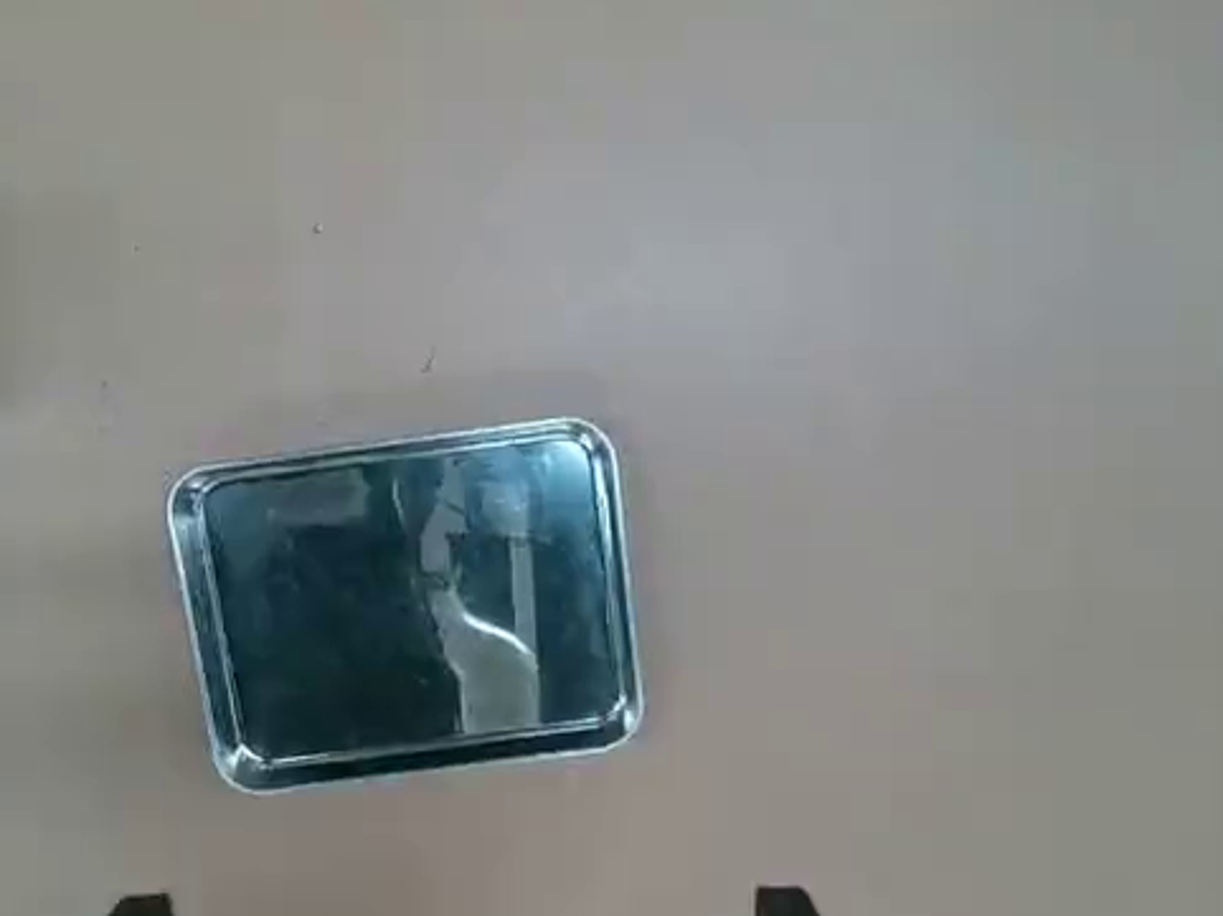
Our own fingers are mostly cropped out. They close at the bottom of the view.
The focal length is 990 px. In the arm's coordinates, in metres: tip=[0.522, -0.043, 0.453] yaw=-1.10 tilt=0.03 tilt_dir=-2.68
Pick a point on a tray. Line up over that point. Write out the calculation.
Tray: pixel (402, 597)
Spot straight below the gripper: (517, 539)
Offset right in the picture ≈ -0.070 m
Offset up in the picture ≈ -0.035 m
Picture right, in the arm's axes = (cos(yaw), sin(yaw)) = (cos(-1.10), sin(-1.10)) = (0.454, -0.891)
Picture up, in the arm's axes = (-sin(yaw), cos(yaw)) = (0.891, 0.454)
Move = offset right × picture right + offset up × picture up = -0.070 × (0.454, -0.891) + (-0.035) × (0.891, 0.454) = (-0.063, 0.046) m
Target = tip + move = (0.522, -0.043) + (-0.063, 0.046) = (0.459, 0.003) m
Length of the move = √((-0.063)² + 0.046²) = 0.078 m
Lined up already (within 0.02 m)? 0.078 ≥ 0.02, so no
